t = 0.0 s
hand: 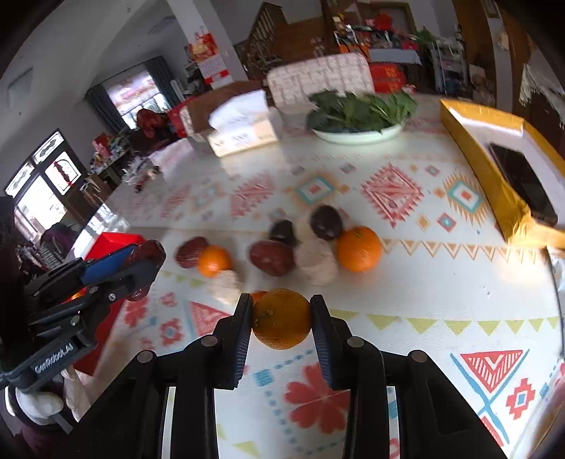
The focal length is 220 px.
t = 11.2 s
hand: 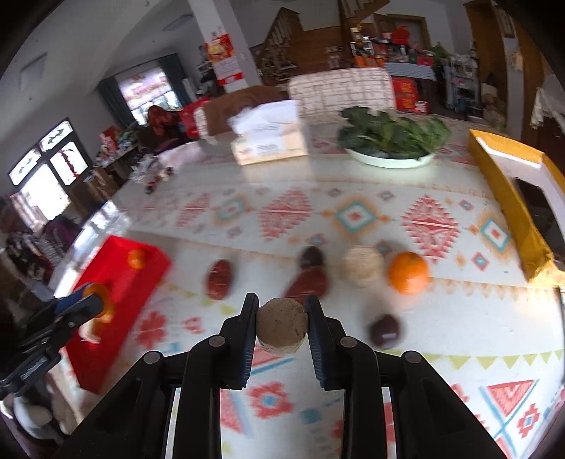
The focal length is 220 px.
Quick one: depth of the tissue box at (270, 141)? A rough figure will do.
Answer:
Close to 36 cm.
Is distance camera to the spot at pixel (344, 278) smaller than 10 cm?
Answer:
Nope.
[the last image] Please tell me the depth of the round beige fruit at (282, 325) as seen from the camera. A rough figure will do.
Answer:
Somewhere near 10 cm.
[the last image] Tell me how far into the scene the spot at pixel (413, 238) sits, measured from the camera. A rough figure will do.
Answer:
19 cm from the camera.
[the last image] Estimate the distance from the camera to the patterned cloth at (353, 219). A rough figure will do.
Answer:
It's about 24 cm away.
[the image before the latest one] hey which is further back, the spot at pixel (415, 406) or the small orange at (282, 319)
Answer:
The farther one is the small orange at (282, 319).
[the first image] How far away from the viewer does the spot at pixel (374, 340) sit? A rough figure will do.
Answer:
The depth is 13 cm.
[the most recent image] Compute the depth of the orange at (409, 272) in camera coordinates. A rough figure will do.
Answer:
Roughly 15 cm from the viewpoint.
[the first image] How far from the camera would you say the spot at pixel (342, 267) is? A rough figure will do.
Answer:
18 cm from the camera.
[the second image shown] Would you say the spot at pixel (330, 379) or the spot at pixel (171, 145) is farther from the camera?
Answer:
It would be the spot at pixel (171, 145).
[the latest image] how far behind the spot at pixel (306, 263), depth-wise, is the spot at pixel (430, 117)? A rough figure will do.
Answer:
20 cm, approximately.
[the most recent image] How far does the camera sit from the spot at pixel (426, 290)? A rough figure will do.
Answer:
About 15 cm.
